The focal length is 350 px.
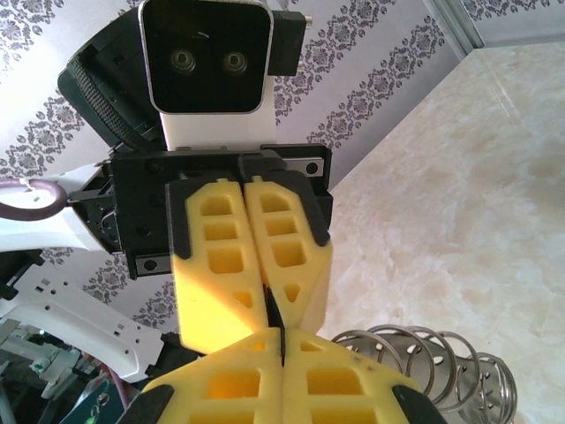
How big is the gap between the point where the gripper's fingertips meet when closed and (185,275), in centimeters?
3.5

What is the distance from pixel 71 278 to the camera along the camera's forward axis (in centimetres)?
75.7

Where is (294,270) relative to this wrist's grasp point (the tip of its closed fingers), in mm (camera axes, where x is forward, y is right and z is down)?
(14, 3, -18)

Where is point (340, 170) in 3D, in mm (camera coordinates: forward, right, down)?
(783, 130, -101)

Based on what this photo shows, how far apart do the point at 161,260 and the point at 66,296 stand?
0.34 m

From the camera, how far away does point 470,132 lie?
528 mm

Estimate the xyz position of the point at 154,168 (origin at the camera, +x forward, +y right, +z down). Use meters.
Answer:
(0.142, -0.052, -0.019)

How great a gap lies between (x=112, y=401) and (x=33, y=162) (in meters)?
0.51

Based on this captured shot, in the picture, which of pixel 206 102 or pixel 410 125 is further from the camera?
pixel 410 125

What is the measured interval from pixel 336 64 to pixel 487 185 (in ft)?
1.32

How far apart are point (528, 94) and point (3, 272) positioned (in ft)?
2.33

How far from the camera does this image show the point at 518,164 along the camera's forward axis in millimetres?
425

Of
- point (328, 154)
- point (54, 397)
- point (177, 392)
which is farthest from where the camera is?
point (54, 397)

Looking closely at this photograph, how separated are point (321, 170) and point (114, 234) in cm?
17.1

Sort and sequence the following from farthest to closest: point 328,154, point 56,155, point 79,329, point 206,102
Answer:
point 56,155, point 79,329, point 328,154, point 206,102

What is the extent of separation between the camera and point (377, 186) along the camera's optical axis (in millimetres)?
622

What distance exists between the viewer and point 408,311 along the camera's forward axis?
406 mm

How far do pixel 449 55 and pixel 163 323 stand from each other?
35.06 inches

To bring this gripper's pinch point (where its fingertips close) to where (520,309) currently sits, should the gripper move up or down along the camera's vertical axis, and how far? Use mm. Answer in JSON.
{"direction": "down", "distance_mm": 52}

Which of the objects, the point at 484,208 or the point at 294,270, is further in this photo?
the point at 484,208

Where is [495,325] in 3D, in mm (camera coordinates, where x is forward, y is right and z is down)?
(325, 201, 104)

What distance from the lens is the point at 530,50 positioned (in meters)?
0.55

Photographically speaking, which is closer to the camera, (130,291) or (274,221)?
(274,221)

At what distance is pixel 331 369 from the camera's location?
71mm

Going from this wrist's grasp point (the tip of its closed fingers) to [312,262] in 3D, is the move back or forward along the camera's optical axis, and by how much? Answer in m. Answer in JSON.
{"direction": "forward", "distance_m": 0.017}

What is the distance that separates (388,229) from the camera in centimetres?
52.4

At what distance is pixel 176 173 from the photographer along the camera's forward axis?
14.5 centimetres
